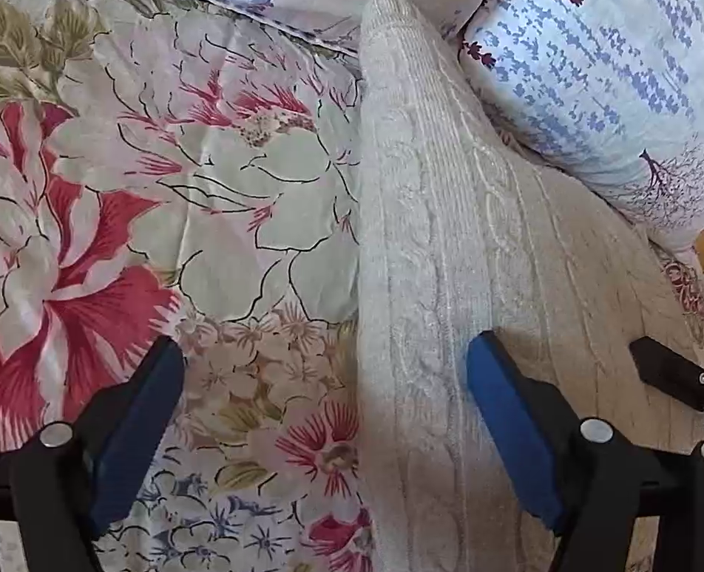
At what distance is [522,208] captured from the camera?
151 millimetres

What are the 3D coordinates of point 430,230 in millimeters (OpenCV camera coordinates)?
(24, -17, 138)

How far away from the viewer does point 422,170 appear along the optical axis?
145 mm

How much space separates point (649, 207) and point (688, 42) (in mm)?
148

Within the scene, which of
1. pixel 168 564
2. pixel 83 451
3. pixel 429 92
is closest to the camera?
pixel 83 451

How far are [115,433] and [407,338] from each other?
0.082 meters

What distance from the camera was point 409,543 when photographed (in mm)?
115

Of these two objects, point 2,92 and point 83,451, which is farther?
point 2,92

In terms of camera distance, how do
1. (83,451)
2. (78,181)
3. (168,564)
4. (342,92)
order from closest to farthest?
1. (83,451)
2. (168,564)
3. (78,181)
4. (342,92)

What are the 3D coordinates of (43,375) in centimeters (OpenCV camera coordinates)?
(-8.0, 2.6, 9.9)

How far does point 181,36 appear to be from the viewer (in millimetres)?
167

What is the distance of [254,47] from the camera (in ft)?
0.615

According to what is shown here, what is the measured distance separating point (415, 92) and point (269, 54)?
0.079m

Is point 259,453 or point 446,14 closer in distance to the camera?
point 259,453

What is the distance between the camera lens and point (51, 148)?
0.119 metres

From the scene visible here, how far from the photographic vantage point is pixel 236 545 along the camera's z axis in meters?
0.108

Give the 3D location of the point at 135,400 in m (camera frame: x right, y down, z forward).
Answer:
(-0.044, 0.025, 0.085)

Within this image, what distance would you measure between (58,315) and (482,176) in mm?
141

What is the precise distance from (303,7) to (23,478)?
208mm

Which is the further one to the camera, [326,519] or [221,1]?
[221,1]

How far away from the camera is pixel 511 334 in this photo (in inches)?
5.06

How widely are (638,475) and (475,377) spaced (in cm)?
5.3

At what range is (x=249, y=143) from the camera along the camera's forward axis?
165 millimetres
